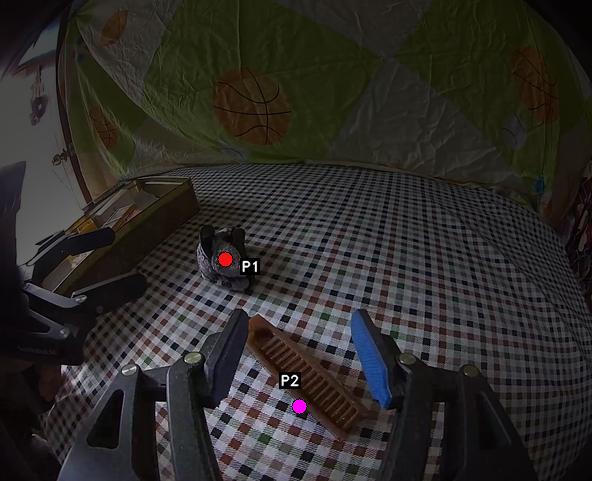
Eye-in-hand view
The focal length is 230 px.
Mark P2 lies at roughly one hundred seventeen millimetres from the camera.
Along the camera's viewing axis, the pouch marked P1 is one hundred eighty millimetres out.
